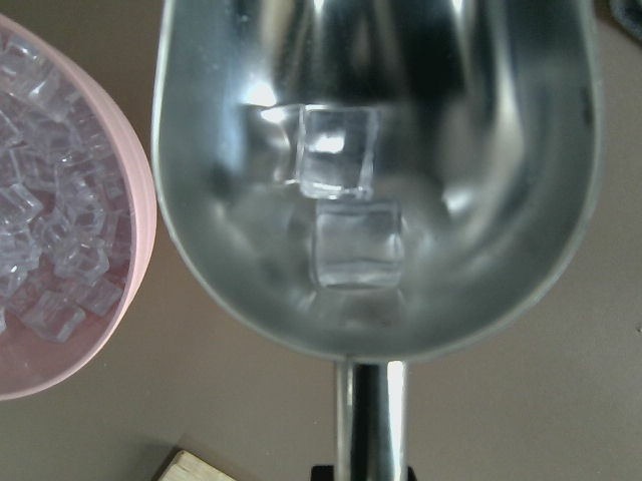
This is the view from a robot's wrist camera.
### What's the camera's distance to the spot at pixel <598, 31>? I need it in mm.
273 mm.

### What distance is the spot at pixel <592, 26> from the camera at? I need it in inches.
10.6 in.

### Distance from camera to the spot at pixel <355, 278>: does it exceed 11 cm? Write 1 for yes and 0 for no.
1

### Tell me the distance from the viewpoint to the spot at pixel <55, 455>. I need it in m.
0.367 m.

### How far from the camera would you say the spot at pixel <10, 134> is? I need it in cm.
26.1 cm.

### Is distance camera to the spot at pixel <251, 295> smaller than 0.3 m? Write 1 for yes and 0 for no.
1

